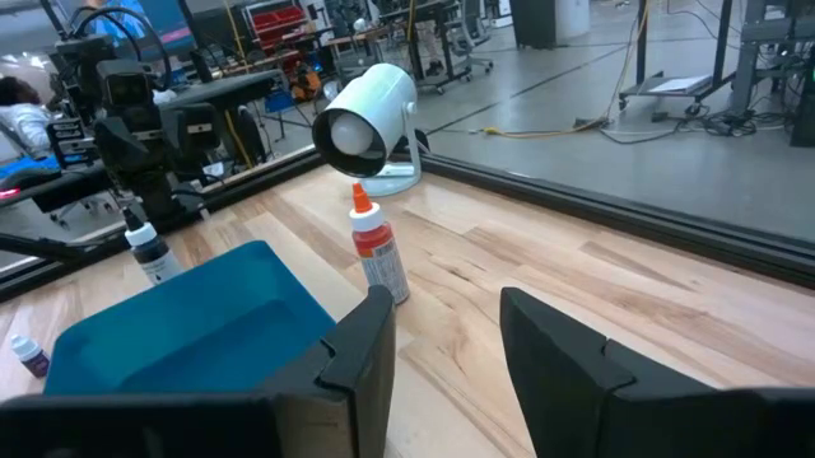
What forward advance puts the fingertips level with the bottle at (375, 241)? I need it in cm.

23.2 centimetres

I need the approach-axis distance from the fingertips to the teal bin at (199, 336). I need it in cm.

25.5 centimetres

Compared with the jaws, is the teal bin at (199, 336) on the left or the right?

Left

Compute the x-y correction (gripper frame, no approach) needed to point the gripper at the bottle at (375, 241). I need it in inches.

1.6 inches to the left, then 3.0 inches down

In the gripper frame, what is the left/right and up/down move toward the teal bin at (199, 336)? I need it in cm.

22.2 centimetres to the left, then 18.9 centimetres down

